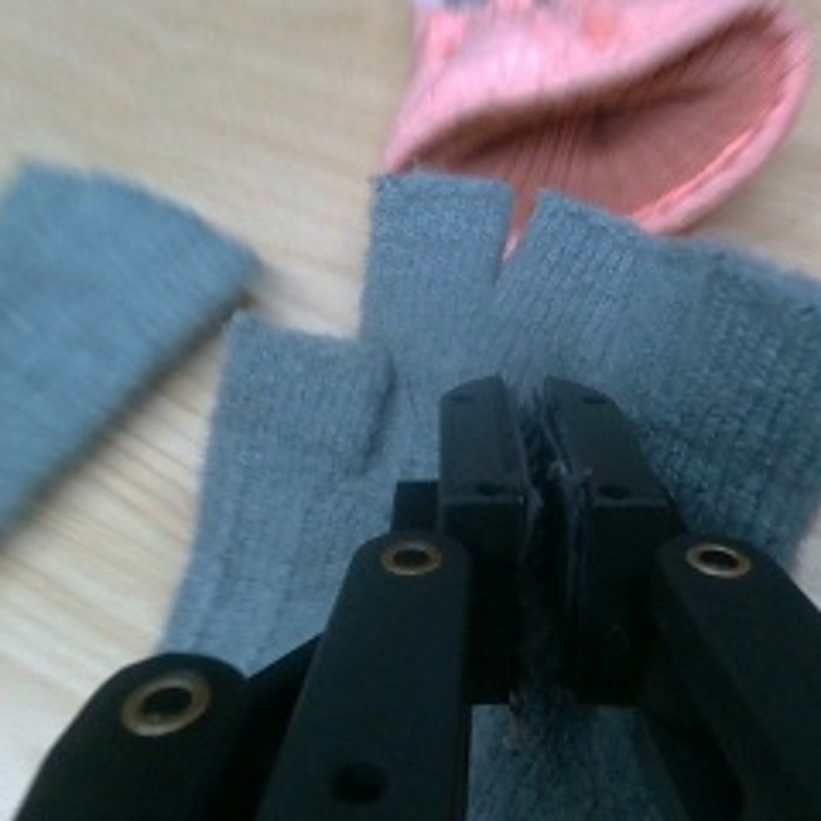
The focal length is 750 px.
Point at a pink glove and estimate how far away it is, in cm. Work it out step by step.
Position in the image: (610, 100)
Edges: (398, 116), (791, 116)
Span in pixels = 791 - 398 = 393 px
Physical span: about 8.8 cm
Distance = focal length * physical span / span in pixels = 750 * 8.8 / 393 = 16.8 cm
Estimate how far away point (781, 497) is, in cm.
9.2
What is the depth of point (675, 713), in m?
0.064
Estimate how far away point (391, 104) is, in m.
0.229
